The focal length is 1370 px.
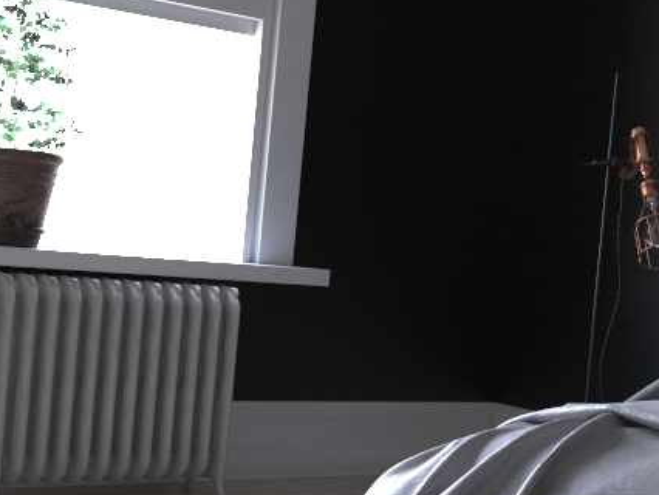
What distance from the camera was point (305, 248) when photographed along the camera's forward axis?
593cm

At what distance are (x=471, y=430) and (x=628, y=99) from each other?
1.69m

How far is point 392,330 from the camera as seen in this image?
627 centimetres

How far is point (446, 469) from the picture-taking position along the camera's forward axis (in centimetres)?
305

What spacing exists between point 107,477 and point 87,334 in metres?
0.56

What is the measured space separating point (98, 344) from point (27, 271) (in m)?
0.46

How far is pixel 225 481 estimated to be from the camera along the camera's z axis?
5.64 m

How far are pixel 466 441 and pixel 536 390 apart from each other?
3437 mm

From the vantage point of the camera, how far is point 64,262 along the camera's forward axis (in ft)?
15.9

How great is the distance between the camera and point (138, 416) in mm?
5087

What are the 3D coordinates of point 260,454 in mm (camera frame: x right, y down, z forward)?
(-292, 874, 5790)

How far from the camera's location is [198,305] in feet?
16.8

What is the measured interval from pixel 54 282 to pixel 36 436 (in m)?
0.55

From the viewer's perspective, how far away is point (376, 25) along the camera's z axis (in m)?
6.10

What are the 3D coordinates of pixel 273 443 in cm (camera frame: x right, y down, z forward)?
(-24, 84, 585)

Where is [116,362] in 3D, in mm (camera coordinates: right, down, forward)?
(-770, 418, 4915)

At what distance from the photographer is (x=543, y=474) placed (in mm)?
2883

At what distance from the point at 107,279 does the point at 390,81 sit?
1816mm
